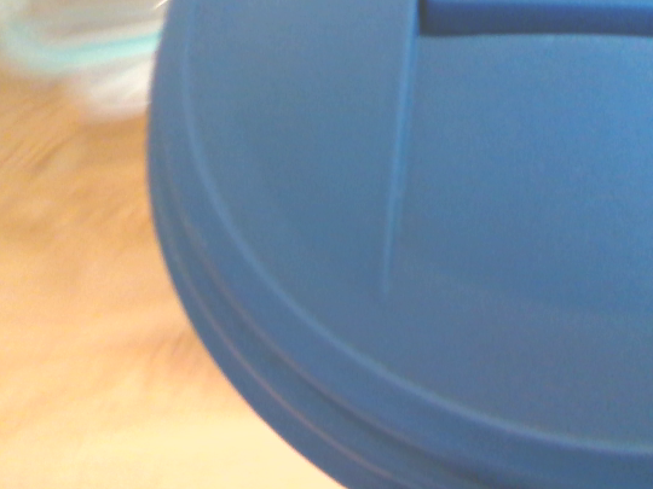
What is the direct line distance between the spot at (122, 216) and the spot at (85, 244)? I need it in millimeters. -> Roughly 25 mm in a straight line.
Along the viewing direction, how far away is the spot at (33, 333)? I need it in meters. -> I'd estimate 0.386 m.
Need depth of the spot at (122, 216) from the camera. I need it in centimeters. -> 40.4 cm or so.
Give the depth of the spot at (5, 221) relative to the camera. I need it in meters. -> Around 0.405 m.
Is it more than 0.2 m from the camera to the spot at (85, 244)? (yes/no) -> yes
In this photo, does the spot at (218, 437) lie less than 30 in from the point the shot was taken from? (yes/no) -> yes
